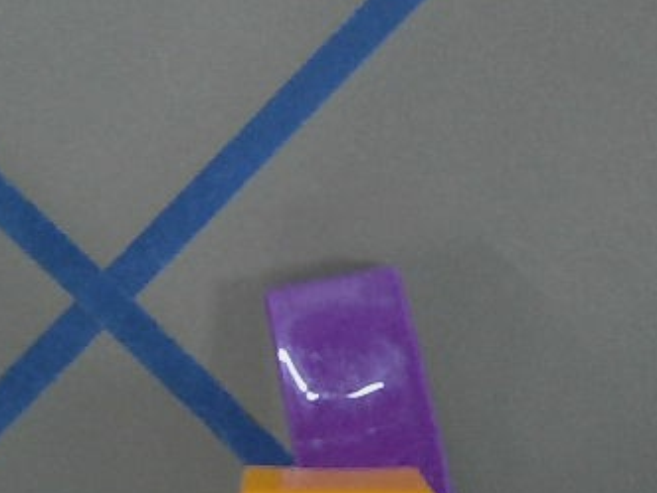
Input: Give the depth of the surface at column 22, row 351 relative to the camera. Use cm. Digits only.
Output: 21.8
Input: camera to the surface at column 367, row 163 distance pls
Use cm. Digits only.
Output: 22.2
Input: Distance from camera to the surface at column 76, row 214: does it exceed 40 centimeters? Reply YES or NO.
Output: NO.
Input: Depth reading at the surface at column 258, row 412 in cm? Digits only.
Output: 22.2
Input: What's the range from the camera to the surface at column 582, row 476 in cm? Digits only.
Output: 22.7
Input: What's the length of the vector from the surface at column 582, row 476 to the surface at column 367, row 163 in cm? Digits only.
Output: 9.2
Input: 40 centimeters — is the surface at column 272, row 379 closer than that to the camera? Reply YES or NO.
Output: YES.
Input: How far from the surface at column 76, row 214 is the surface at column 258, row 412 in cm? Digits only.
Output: 6.5
